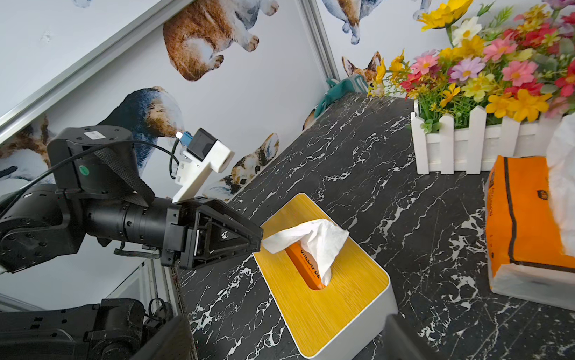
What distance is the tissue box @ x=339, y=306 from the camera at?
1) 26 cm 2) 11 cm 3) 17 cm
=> 1
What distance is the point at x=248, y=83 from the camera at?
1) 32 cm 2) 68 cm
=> 2
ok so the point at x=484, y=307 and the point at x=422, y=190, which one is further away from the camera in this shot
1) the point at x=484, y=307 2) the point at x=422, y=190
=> 2
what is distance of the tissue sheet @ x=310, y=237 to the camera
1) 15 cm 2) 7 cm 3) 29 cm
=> 3
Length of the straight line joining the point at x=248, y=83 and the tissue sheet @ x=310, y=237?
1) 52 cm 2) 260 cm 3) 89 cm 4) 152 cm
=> 1
